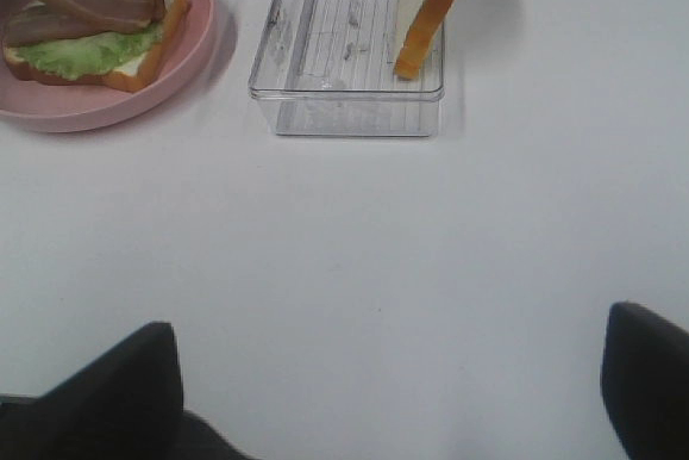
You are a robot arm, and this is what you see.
Operator: In the wrist view, how should the gripper be shifted to sit in line with the bacon strip located at <110, 6>?
(1) 20cm right, then 5cm down
(2) 20cm right, then 5cm up
(3) 20cm left, then 5cm down
(4) 20cm left, then 5cm up
Robot: 4
Operator: To point the jaws dead-on at the sandwich located at <93, 30>, how much should they move horizontally and vertically in the end effector's frame?
(1) 21cm left, then 3cm up
(2) 21cm left, then 3cm down
(3) 21cm right, then 3cm up
(4) 21cm right, then 3cm down
Robot: 1
Operator: What's the depth to the bacon strip located at <110, 6>?
(1) 46cm
(2) 73cm
(3) 29cm
Robot: 1
Operator: does the tool need to go right to center on the pink plate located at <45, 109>
(1) No
(2) Yes
Robot: 1
Operator: How far forward until the jaws are level with the sandwich located at <93, 30>?
(1) 38cm
(2) 165cm
(3) 62cm
(4) 101cm
Robot: 1
